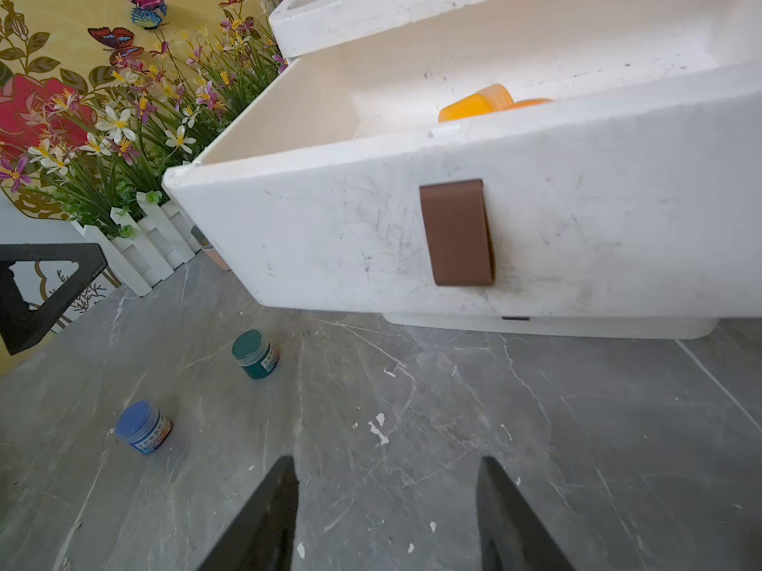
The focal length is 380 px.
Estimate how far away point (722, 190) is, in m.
0.103
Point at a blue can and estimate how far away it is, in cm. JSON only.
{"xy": [145, 427], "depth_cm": 33.1}
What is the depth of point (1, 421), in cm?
42.2
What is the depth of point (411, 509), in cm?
24.9
